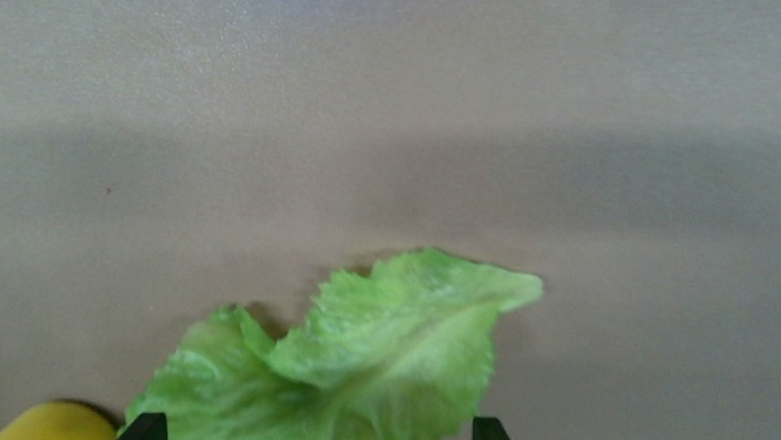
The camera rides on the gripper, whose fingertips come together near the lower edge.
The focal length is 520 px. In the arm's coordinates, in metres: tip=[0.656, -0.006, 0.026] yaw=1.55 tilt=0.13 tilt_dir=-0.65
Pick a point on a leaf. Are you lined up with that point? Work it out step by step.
Leaf: pixel (328, 432)
Where the gripper would land: (328, 411)
Error right in the image ≈ 0.000 m
Error up in the image ≈ -0.006 m
Image right, in the arm's axes = (cos(yaw), sin(yaw)) = (cos(1.55), sin(1.55)) = (0.021, 1.000)
Image up, in the arm's axes = (-sin(yaw), cos(yaw)) = (-1.000, 0.021)
Move = error right × image right + error up × image up = 0.000 × (0.021, 1.000) + (-0.006) × (-1.000, 0.021) = (0.006, 0.000) m
Goal = tip + move = (0.656, -0.006) + (0.006, 0.000) = (0.662, -0.006) m
Distance to move = √(0.006² + 0.000²) = 0.006 m
Lined up (within 0.02 m)? 0.006 < 0.02, so yes
